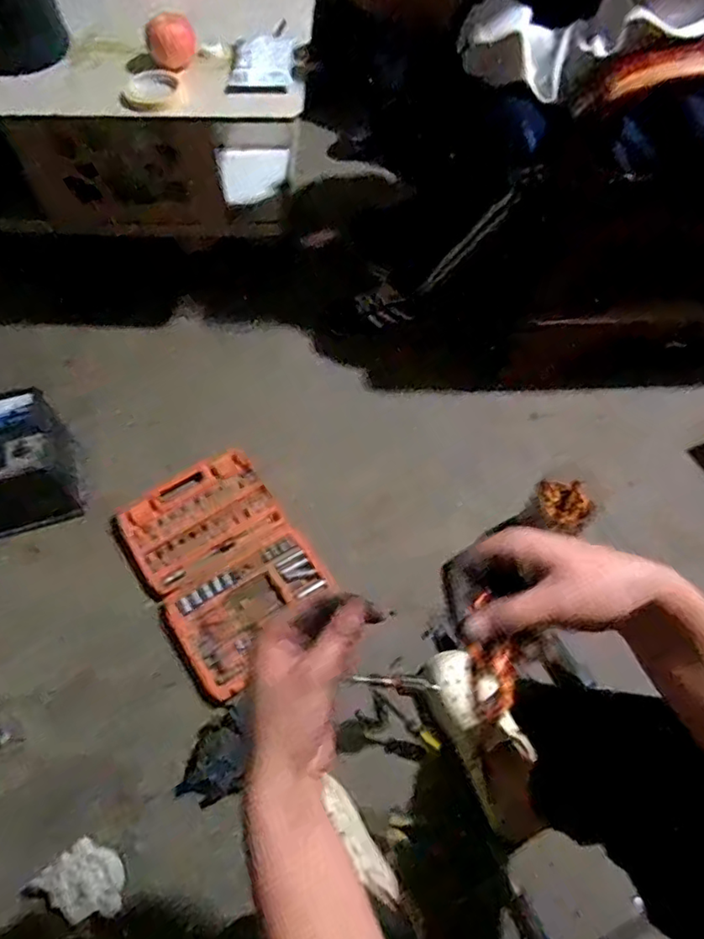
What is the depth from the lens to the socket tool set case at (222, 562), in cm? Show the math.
Edges: (131, 504), (245, 686)
Real span across the view ≈ 37.0 cm
Span in pixels = sqrt((245 - 131)^2 + (686 - 504)^2) = 215 px
Focal length ≈ 580 px
Distance = focal length * real span / span in pixels = 580 * 37.0 / 215 = 99.8 cm
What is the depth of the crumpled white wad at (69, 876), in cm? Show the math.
Edges: (50, 909), (118, 852)
Real span across the view ≈ 11.6 cm
Span in pixels = sqrt((118 - 50)^2 + (909 - 852)^2) = 89 px
Distance = focal length * real span / span in pixels = 580 * 11.6 / 89 = 75.6 cm
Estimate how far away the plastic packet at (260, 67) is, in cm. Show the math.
Edges: (231, 64), (293, 64)
Real span across the view ≈ 10.2 cm
Span in pixels = 293 - 231 = 62 px
Distance = focal length * real span / span in pixels = 580 * 10.2 / 62 = 95.4 cm
